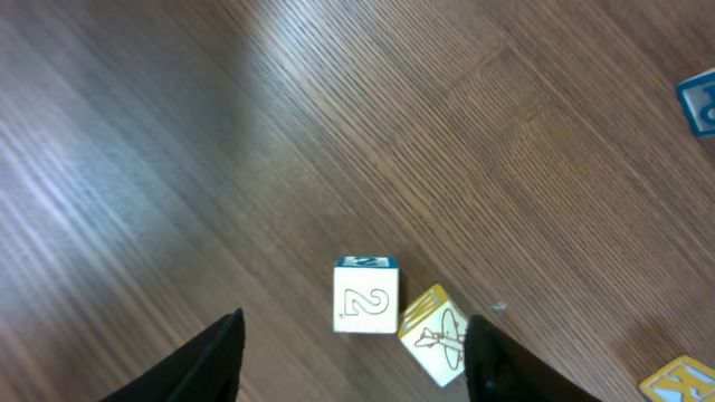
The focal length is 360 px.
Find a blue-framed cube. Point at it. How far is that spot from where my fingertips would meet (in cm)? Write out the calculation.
Where the fingertips would meet: pixel (353, 332), depth ≈ 9.5 cm
Blue-framed cube: pixel (696, 89), depth ≈ 17.6 cm
Ahead = object depth − fingertip depth = 17.6 − 9.5 = 8.1 cm
Right of the fingertips ≈ 16.8 cm
Down from the fingertips ≈ -8.9 cm
Distance = √(ahead² + right² + down²) = √(8.1² + 16.8² + (-8.9)²) = 20.7 cm
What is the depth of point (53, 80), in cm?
19.8
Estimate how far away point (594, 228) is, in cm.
19.0
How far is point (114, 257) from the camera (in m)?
0.201
